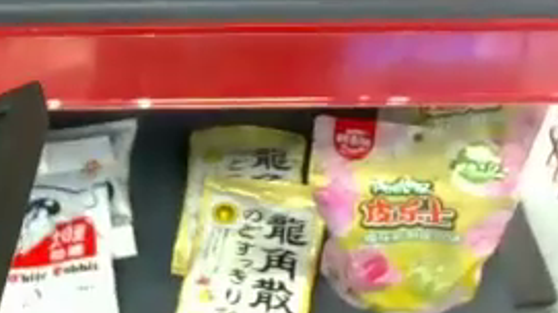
How far is pixel (344, 75) from where the picture was taken?
a) 31.9 cm
b) 8.0 cm
c) 16.0 cm
a) 31.9 cm
What distance is pixel (138, 27) from the camera at?
a) 52.9 cm
b) 30.8 cm
b) 30.8 cm
How far does pixel (58, 161) lie from the point of view of this shot?
a) 74.6 cm
b) 124.6 cm
c) 208.1 cm
a) 74.6 cm
